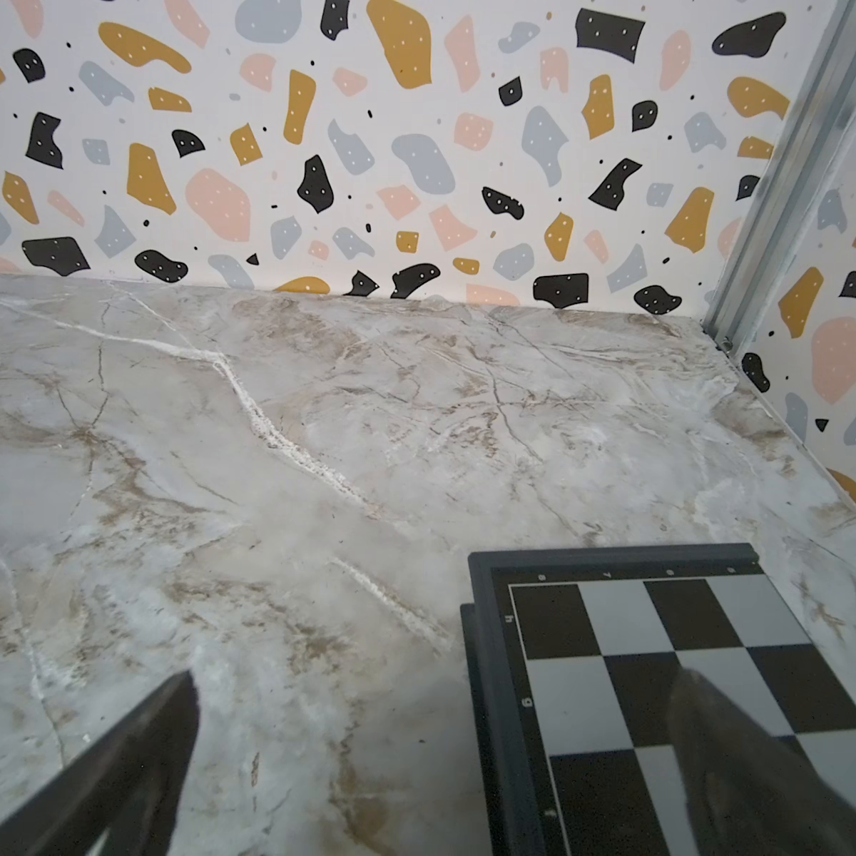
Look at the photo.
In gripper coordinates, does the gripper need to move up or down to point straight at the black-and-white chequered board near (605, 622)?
down
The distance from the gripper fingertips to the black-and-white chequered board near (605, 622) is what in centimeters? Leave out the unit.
10.3
